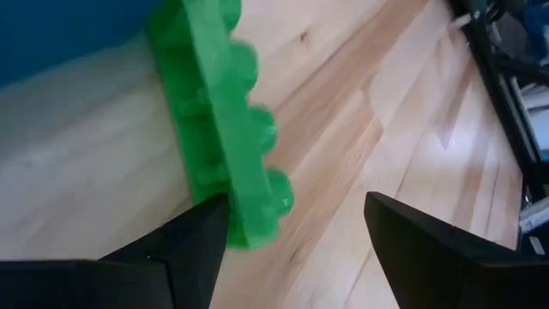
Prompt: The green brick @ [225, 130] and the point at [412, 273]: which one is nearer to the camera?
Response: the point at [412, 273]

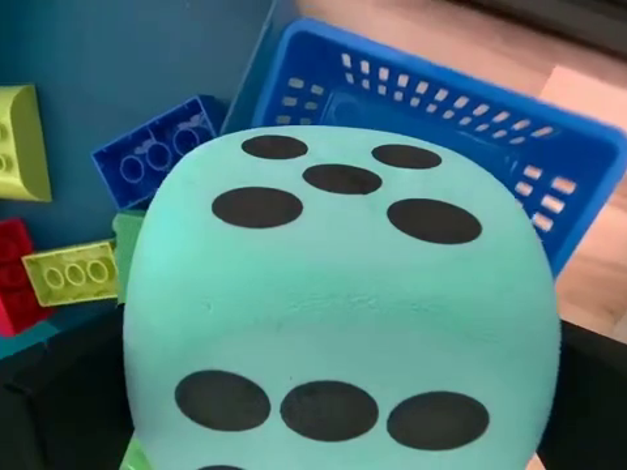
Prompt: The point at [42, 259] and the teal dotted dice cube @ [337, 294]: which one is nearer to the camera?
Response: the teal dotted dice cube @ [337, 294]

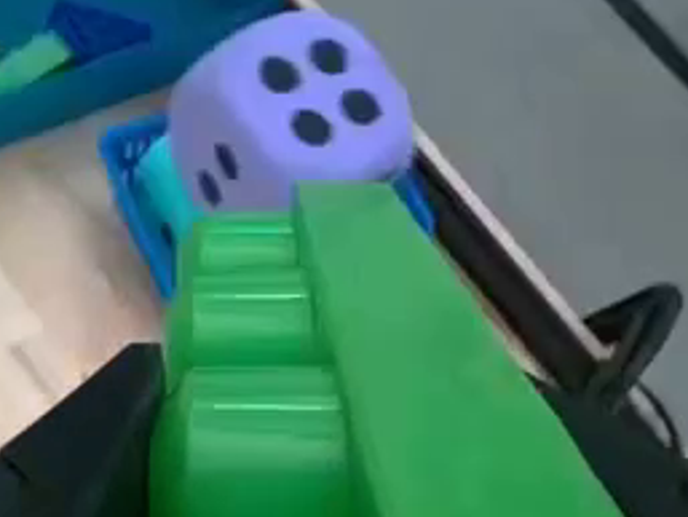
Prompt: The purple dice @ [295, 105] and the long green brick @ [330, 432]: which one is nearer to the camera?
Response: the long green brick

